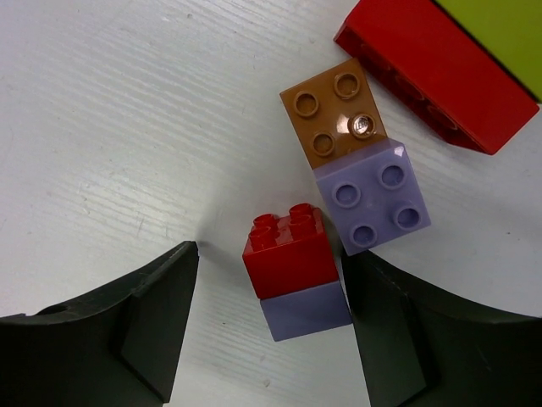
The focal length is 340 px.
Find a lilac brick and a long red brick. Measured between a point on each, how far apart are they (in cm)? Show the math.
Lilac brick: at (307, 310), depth ≈ 12.5 cm
Long red brick: at (431, 76), depth ≈ 10.0 cm
Gap in the image plane ≈ 8.6 cm
Depth gap = 12.5 - 10.0 = 2.5 cm
Distance = √(gap in the image plane² + depth gap²) = √(8.6² + 2.5²) = 9.0 cm
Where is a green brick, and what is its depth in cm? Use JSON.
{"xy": [500, 34], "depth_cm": 9.5}
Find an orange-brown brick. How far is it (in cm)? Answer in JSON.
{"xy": [334, 113], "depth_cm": 12.5}
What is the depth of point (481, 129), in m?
0.103
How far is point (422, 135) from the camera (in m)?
0.134
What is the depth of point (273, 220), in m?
0.140
